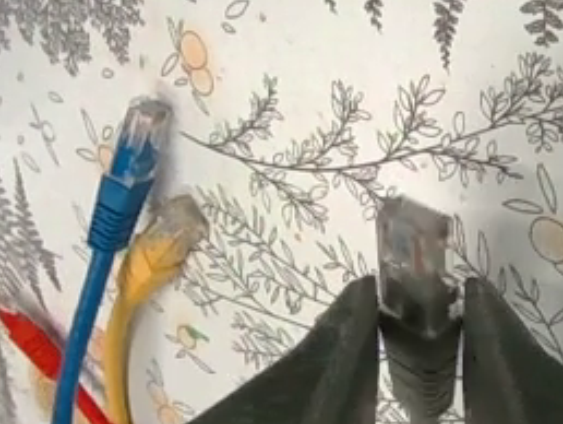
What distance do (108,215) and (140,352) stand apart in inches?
2.58

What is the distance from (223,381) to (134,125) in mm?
82

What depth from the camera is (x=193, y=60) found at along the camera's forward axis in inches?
8.74

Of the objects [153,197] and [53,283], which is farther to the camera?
[53,283]

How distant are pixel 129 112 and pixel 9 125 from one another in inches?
3.16

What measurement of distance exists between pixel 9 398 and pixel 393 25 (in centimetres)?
29.1

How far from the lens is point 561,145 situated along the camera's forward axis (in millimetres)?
152

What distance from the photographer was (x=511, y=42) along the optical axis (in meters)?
0.152

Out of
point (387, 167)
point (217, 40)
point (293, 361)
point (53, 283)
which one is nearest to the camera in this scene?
point (293, 361)

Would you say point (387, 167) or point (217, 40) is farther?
point (217, 40)

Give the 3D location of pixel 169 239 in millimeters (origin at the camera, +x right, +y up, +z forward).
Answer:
(-31, -8, 252)

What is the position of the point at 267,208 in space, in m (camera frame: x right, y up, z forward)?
(-0.003, 0.001, 0.221)

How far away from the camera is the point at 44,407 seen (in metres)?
0.374

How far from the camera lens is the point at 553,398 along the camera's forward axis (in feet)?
0.290

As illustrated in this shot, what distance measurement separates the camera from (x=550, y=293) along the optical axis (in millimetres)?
165

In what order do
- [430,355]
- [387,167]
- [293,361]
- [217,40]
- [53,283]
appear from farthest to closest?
[53,283] > [217,40] > [387,167] > [430,355] > [293,361]

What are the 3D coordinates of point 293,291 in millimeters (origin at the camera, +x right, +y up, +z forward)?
(4, -20, 225)

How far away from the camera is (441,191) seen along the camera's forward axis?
177 millimetres

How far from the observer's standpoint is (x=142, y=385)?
303 mm

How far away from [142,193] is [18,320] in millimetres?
122

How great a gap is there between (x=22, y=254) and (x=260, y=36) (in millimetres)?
171

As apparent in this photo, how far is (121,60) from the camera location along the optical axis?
0.805 feet

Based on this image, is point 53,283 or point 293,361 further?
point 53,283
